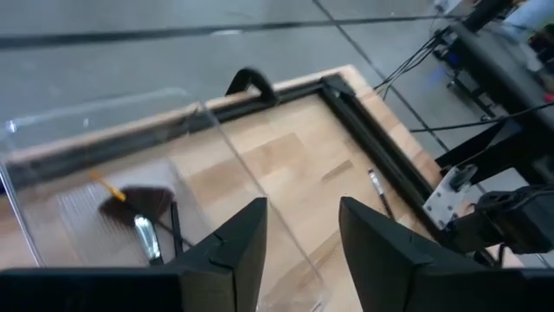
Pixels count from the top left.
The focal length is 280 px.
1. If the picture were mirrored vertically, on which side of the dark handle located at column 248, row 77 would the silver ferrule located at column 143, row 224 show up, left or right?
Left
2. If you swept your eyes down from the top edge of the picture, which of the silver ferrule or the dark handle would you come to first?
The dark handle
3. Trading the positions of the silver ferrule and the dark handle, which of them, the dark handle or the silver ferrule, moves to the right?
The silver ferrule
4. In top-left-origin pixel coordinates, would checking whether the y of the dark handle is below the y of the silver ferrule numerically return true?
Yes
5. Suppose you skip the silver ferrule except when it is farther from the camera than the dark handle. Do you skip the silver ferrule?
Yes
6. When rendering a z-buffer whose values increase with distance from the camera, which has the smaller value, the silver ferrule or the dark handle?
The silver ferrule
